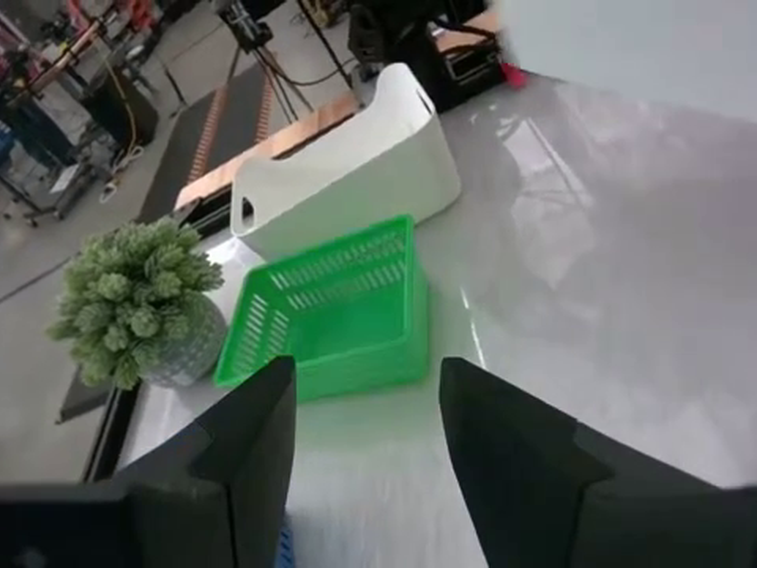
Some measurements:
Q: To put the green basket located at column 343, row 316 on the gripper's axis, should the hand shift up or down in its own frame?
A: Down.
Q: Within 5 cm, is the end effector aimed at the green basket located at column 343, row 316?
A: No.
